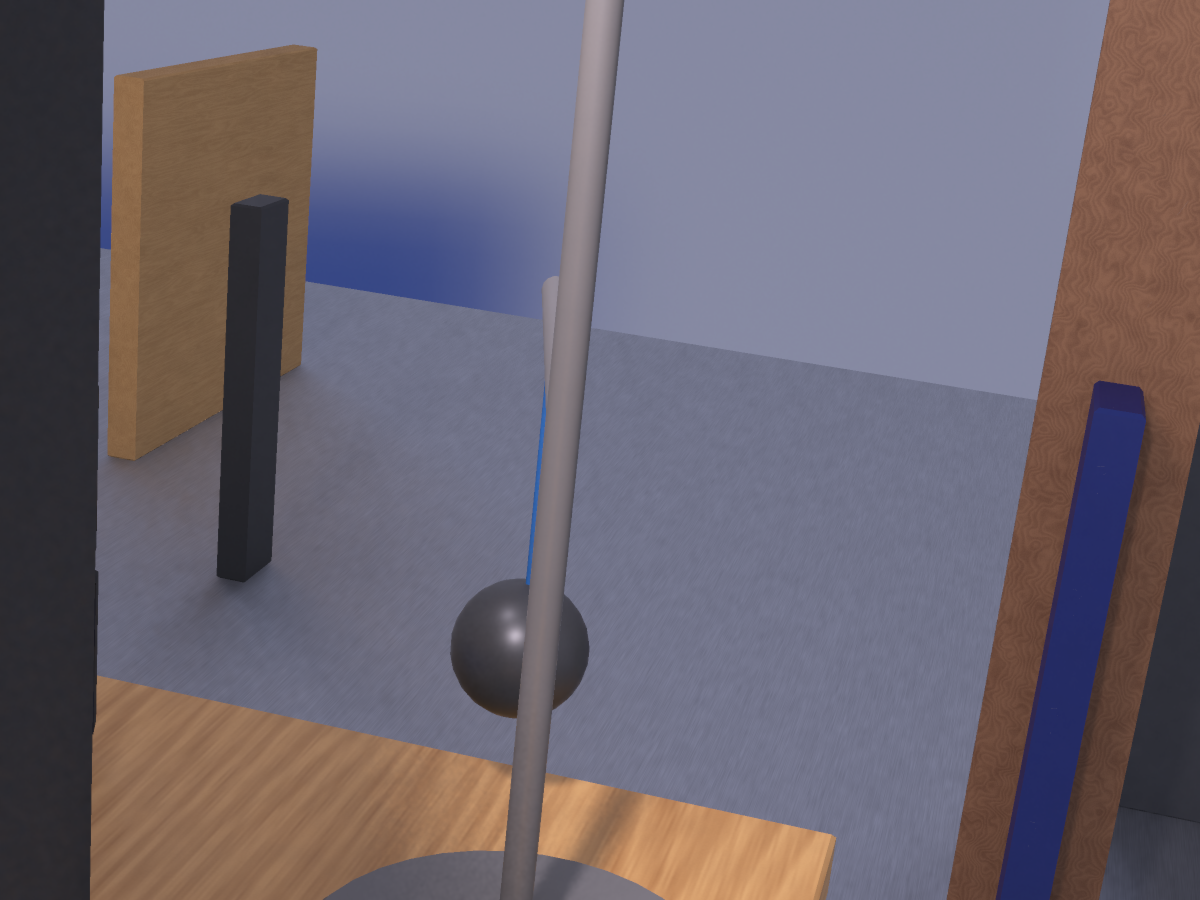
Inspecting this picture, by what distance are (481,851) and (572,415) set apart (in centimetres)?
21.2

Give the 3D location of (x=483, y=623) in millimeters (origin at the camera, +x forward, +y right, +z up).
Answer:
(686, -44, -65)

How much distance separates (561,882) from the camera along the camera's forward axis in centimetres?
67.3

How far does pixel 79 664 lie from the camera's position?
0.509 meters

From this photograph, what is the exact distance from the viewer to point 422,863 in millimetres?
676

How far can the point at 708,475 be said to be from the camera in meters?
4.047

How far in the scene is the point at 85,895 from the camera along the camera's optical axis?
1.851ft

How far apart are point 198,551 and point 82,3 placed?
2975 mm

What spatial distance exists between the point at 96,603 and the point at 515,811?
230 mm

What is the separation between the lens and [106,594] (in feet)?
10.224

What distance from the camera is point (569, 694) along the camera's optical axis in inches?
27.51

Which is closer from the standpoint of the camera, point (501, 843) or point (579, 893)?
point (579, 893)

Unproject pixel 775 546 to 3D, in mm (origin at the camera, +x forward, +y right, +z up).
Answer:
(3664, 351, -193)

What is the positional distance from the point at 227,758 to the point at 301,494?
115.87 inches

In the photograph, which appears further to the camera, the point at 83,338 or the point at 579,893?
the point at 579,893

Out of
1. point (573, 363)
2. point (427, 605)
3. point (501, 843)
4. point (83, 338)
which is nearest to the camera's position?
point (83, 338)

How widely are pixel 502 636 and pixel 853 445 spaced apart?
3.746 m

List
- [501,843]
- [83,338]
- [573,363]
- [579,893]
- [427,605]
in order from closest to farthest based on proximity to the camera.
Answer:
[83,338]
[573,363]
[579,893]
[501,843]
[427,605]

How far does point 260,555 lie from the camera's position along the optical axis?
128.51 inches

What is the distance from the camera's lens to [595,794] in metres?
0.768

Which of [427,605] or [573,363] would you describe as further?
[427,605]

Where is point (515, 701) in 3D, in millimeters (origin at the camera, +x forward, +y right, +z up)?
(687, -32, -94)

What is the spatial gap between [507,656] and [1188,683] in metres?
2.195
